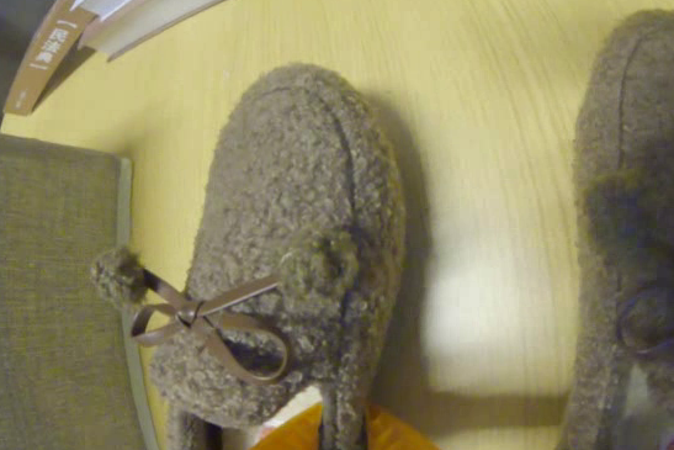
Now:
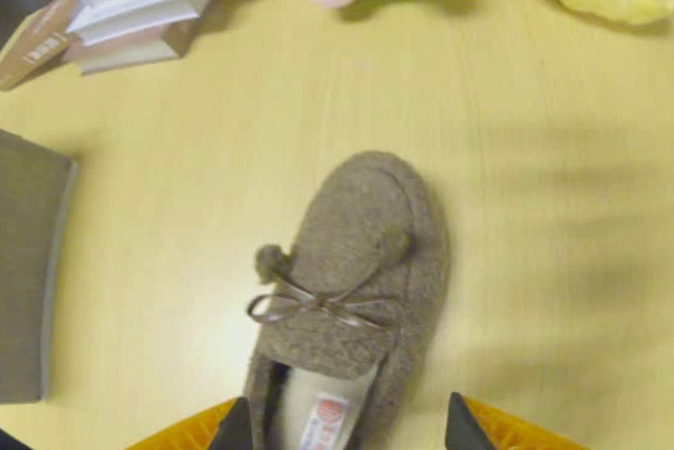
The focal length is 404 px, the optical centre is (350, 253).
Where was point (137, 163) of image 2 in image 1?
[217, 132]
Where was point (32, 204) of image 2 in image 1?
[74, 225]
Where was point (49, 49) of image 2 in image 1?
[60, 44]
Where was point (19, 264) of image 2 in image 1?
[75, 315]
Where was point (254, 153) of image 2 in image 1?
[411, 72]
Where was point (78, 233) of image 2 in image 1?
[153, 253]
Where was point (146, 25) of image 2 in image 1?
out of view
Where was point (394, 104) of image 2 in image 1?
out of view
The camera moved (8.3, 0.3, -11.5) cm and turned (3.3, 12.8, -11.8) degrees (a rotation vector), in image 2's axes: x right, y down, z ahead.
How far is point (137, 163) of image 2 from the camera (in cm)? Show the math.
Match in image 1: (217, 132)
Lens distortion: too large to triangulate
Estimated depth ≈ 32.6 cm
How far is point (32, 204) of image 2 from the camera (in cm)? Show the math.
Match in image 1: (74, 225)
Lens distortion: too large to triangulate
Estimated depth ≈ 29.0 cm
